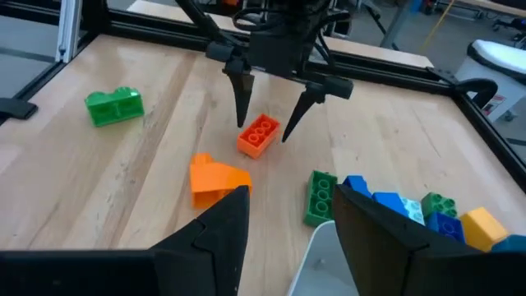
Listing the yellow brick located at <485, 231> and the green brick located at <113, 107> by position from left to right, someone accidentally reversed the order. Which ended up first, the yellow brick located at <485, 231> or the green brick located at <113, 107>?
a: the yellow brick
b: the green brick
a: the yellow brick
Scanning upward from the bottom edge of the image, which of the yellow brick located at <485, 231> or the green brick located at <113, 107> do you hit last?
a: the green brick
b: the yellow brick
a: the green brick
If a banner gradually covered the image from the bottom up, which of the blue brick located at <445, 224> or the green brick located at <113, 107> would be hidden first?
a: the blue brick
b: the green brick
a: the blue brick
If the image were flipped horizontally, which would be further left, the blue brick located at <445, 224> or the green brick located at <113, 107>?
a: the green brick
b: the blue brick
b: the blue brick
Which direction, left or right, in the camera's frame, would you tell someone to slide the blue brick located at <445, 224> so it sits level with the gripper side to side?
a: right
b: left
b: left
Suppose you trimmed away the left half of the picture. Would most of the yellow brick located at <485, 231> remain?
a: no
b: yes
b: yes
